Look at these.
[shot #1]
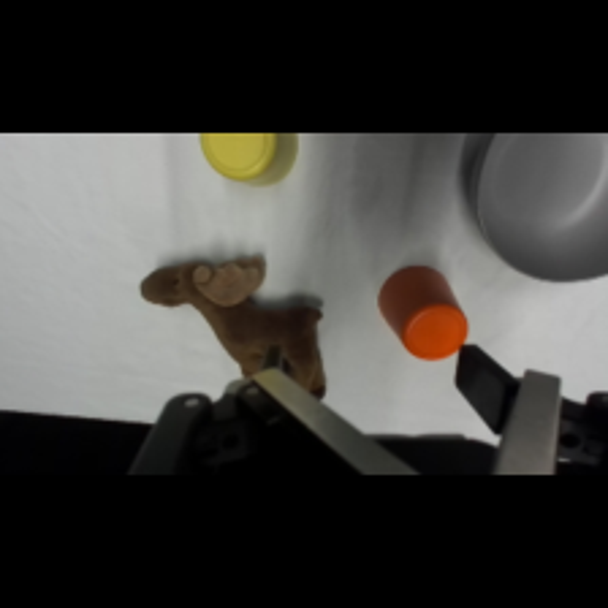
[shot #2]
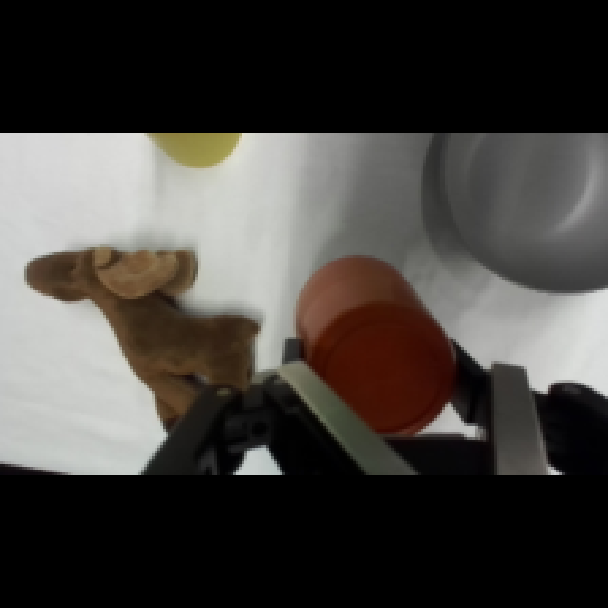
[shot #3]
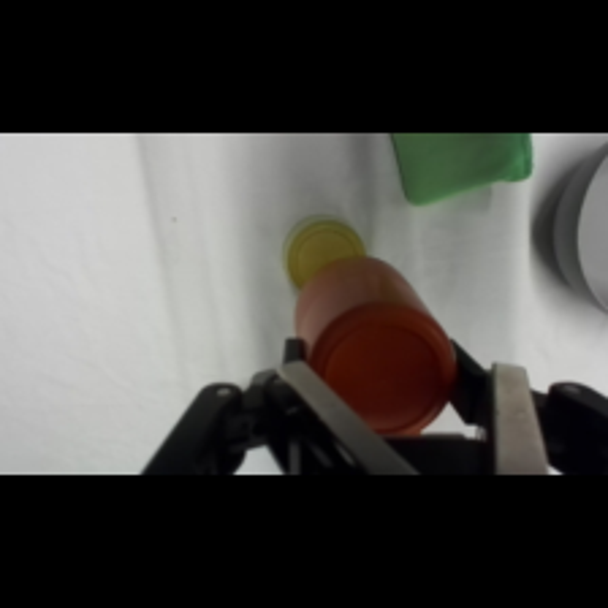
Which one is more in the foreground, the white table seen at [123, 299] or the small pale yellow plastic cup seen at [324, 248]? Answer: the small pale yellow plastic cup
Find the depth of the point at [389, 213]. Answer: about 12.0 inches
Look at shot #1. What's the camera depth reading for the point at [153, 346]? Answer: about 16.1 inches
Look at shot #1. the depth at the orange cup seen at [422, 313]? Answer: about 11.5 inches
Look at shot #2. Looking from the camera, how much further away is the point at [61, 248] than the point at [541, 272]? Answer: about 2.0 inches
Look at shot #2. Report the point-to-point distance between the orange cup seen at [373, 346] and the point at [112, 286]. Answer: about 8.0 inches
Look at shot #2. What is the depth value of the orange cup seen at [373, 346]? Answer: about 4.9 inches
